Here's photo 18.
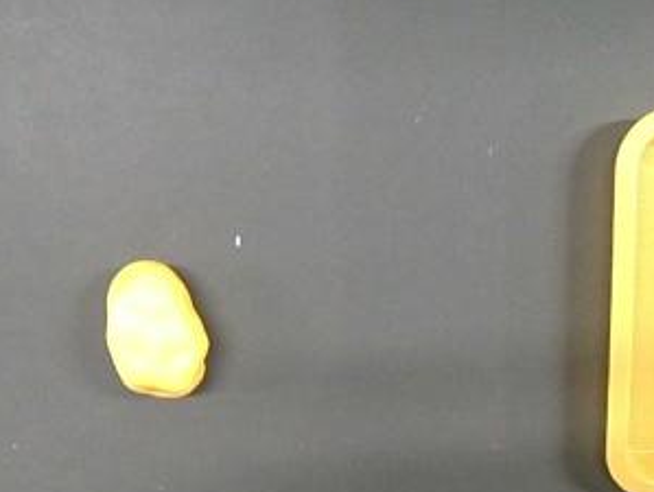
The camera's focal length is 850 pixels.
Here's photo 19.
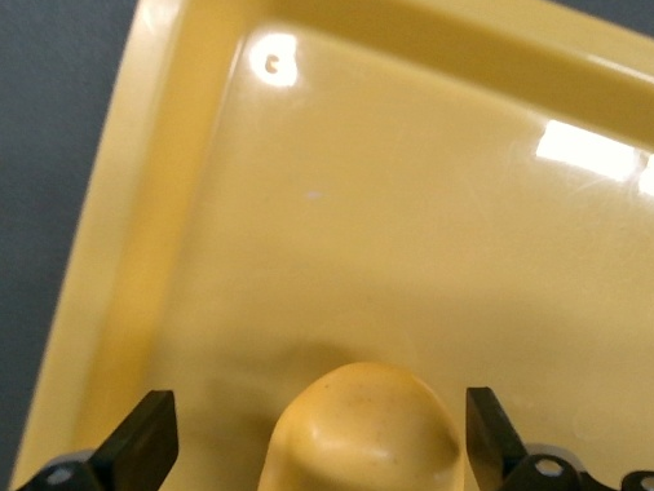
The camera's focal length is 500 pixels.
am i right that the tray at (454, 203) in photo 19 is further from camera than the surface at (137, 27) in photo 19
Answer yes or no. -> yes
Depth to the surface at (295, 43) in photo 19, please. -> 17.4 centimetres from the camera.
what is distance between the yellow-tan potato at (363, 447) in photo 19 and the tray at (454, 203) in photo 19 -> I get 9.0 centimetres.
